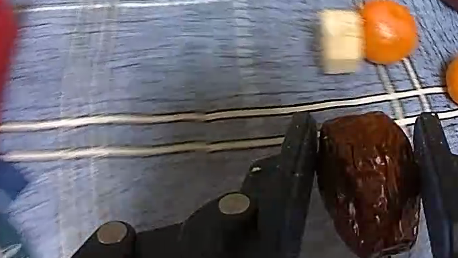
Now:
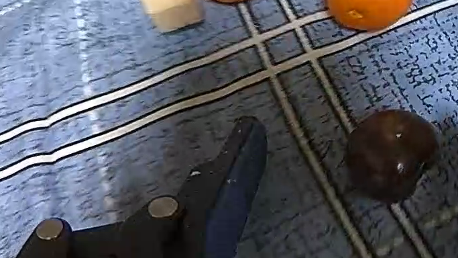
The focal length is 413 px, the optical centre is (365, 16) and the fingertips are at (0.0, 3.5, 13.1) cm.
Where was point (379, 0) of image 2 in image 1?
out of view
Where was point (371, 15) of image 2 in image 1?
out of view
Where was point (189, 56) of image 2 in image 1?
[341, 95]
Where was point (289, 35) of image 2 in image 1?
[415, 99]
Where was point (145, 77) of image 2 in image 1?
[304, 103]
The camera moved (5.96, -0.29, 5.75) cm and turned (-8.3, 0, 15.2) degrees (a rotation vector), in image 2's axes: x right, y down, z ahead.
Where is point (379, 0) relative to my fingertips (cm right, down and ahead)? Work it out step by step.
In image 1: out of view, so can't triangulate
Depth by eye ~ 14.2 cm
Right of the camera = (x - centre x) * depth / focal length = (379 - 365) * 14.2 / 413 = 0.5 cm
Down from the camera = (y - centre y) * depth / focal length = (0 - 16) * 14.2 / 413 = -0.6 cm
From the fingertips = (right, down, depth) - fingertips = (0.5, -0.6, 14.2) - (0.0, 3.5, 13.1) = (0.5, -4.1, 1.1) cm
Would the fingertips close on that exact spot? no
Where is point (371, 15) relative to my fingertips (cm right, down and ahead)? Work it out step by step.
In image 1: out of view, so can't triangulate
Depth by eye ~ 14.4 cm
Right of the camera = (x - centre x) * depth / focal length = (371 - 365) * 14.4 / 413 = 0.2 cm
Down from the camera = (y - centre y) * depth / focal length = (15 - 16) * 14.4 / 413 = 0.0 cm
From the fingertips = (right, down, depth) - fingertips = (0.2, 0.0, 14.4) - (0.0, 3.5, 13.1) = (0.2, -3.5, 1.3) cm
Would the fingertips close on that exact spot? no
